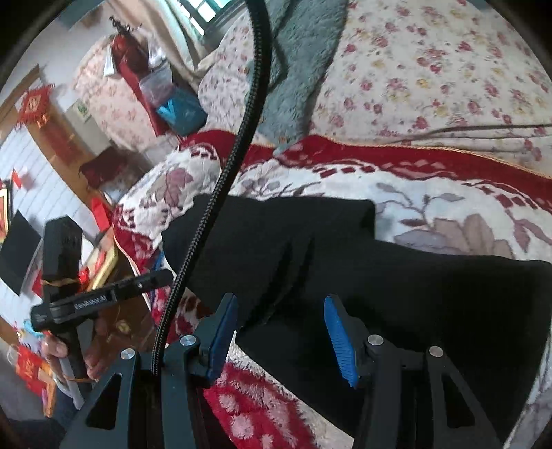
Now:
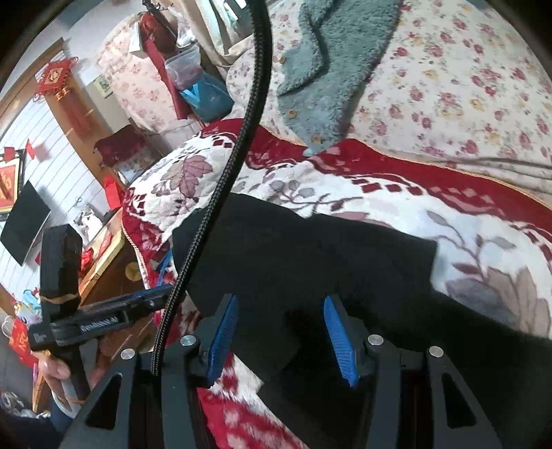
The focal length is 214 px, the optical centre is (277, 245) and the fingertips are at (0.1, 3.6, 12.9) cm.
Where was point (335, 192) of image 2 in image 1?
[297, 182]
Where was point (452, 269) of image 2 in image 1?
[399, 225]
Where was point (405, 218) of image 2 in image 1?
[356, 192]
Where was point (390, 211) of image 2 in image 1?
[343, 189]
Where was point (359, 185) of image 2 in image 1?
[318, 172]
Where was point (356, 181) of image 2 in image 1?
[316, 169]
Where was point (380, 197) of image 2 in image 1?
[336, 179]
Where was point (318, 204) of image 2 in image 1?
[282, 193]
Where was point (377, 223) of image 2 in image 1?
[329, 198]
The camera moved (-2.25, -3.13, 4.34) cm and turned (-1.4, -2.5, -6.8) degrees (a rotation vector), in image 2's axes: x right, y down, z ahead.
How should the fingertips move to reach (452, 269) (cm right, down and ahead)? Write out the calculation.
Same point in image 1: (399, 225)
Lens distortion: too large to triangulate
Depth by eye ≈ 14.3 cm
Right of the camera ≈ 15.8 cm
Down from the camera ≈ 2.2 cm
Offset = (right, down, depth) - fingertips = (15.8, 2.2, 14.3) - (0.1, 3.6, 12.9) = (15.7, -1.4, 1.4) cm
Would closing now pinch that exact spot? no
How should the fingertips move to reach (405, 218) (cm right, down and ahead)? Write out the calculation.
Same point in image 1: (356, 192)
Lens distortion: too large to triangulate
Depth by eye ≈ 20.9 cm
Right of the camera ≈ 14.4 cm
Down from the camera ≈ -3.1 cm
Offset = (right, down, depth) - fingertips = (14.4, -3.1, 20.9) - (0.1, 3.6, 12.9) = (14.3, -6.7, 8.0) cm
Would closing now pinch that exact spot? no
